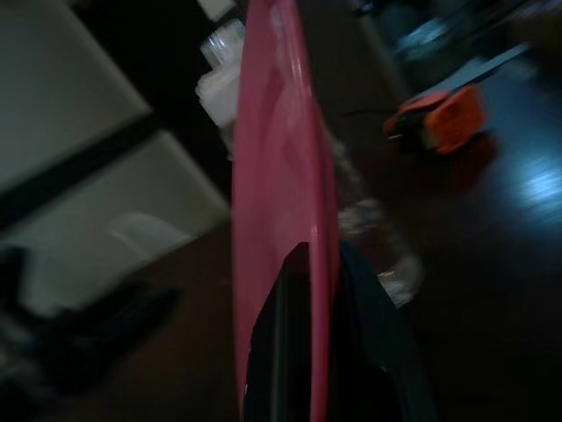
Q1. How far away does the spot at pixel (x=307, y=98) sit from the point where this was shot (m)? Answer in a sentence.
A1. The spot at pixel (x=307, y=98) has a depth from the camera of 0.072 m.

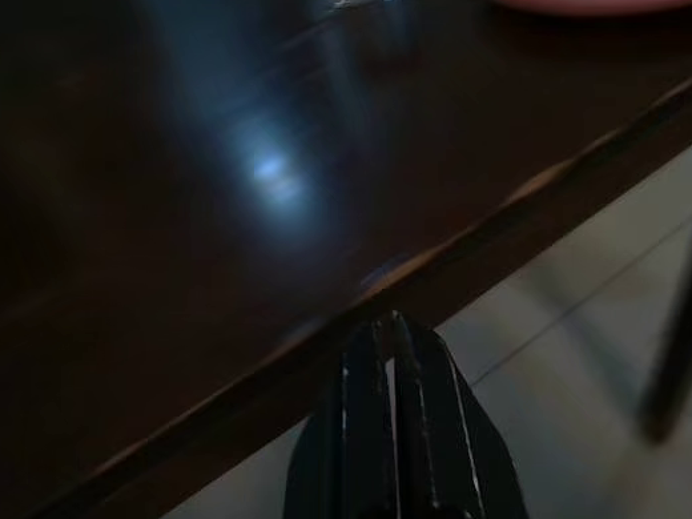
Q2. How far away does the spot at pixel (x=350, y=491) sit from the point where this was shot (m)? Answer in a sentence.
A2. The spot at pixel (x=350, y=491) has a depth from the camera of 0.067 m.

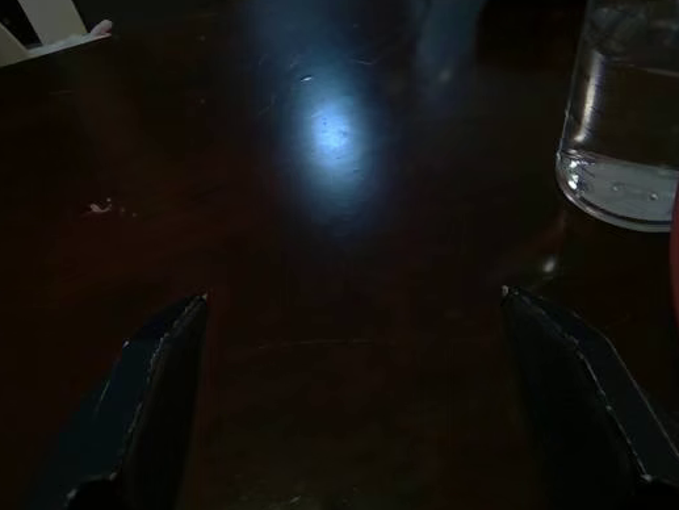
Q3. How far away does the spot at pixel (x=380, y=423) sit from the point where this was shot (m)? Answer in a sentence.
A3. The spot at pixel (x=380, y=423) has a depth from the camera of 0.160 m.

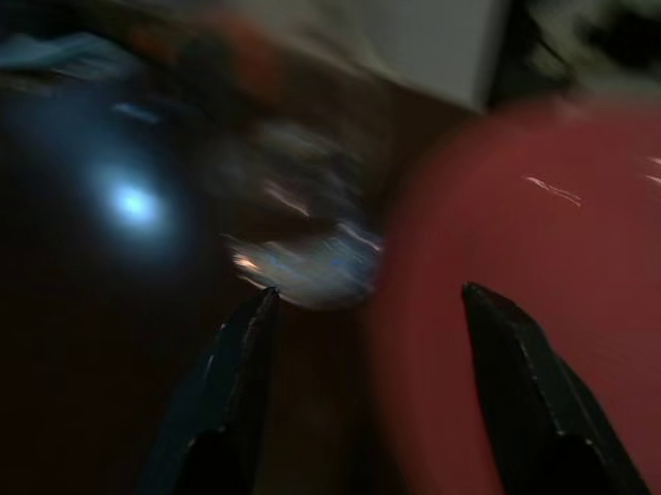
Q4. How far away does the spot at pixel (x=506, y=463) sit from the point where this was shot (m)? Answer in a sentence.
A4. The spot at pixel (x=506, y=463) has a depth from the camera of 0.079 m.

